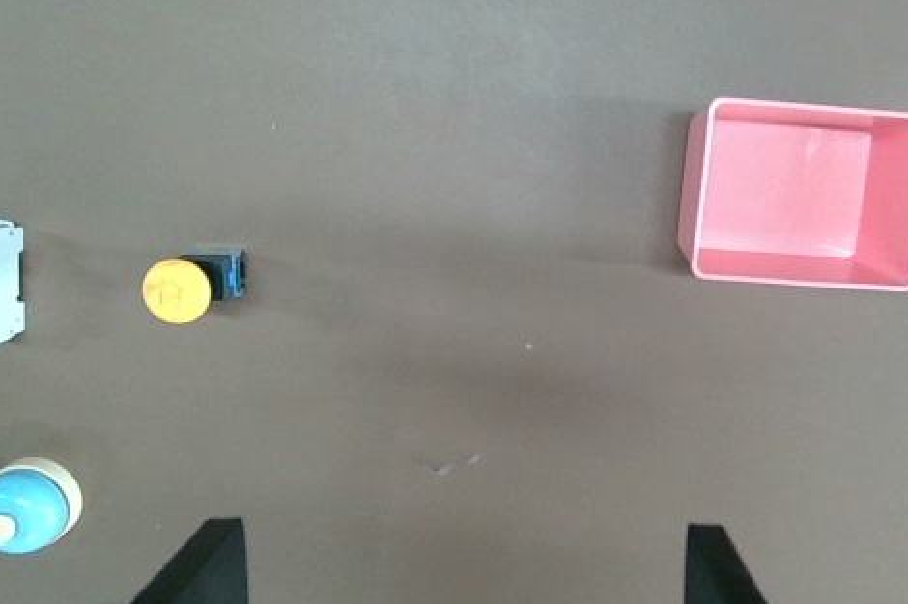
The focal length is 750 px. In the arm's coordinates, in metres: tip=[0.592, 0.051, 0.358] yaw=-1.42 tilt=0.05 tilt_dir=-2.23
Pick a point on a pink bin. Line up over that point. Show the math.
Pink bin: at (808, 195)
Where the gripper would land: (485, 279)
Gap right in the image ≈ 0.225 m
Gap up in the image ≈ 0.056 m
Image right, in the arm's axes = (cos(yaw), sin(yaw)) = (cos(-1.42), sin(-1.42)) = (0.150, -0.989)
Image up, in the arm's axes = (-sin(yaw), cos(yaw)) = (0.989, 0.150)
Move = gap right · image right + gap up · image up = 0.225 · (0.150, -0.989) + 0.056 · (0.989, 0.150) = (0.089, -0.214) m
Target = tip + move = (0.592, 0.051) + (0.089, -0.214) = (0.681, -0.163) m
Distance to move = √(0.089² + (-0.214)²) = 0.232 m
Lined up before moving (within 0.02 m)? 0.232 ≥ 0.02, so no
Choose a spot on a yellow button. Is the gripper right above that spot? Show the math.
Yellow button: at (176, 286)
Where the gripper would land: (485, 279)
Gap right in the image ≈ -0.180 m
Gap up in the image ≈ 0.011 m
Image right, in the arm's axes = (cos(yaw), sin(yaw)) = (cos(-1.42), sin(-1.42)) = (0.150, -0.989)
Image up, in the arm's axes = (-sin(yaw), cos(yaw)) = (0.989, 0.150)
Move = gap right · image right + gap up · image up = -0.180 · (0.150, -0.989) + 0.011 · (0.989, 0.150) = (-0.016, 0.180) m
Target = tip + move = (0.592, 0.051) + (-0.016, 0.180) = (0.576, 0.231) m
Distance to move = √((-0.016)² + 0.180²) = 0.181 m
Lined up (within 0.02 m)? 0.181 ≥ 0.02, so no
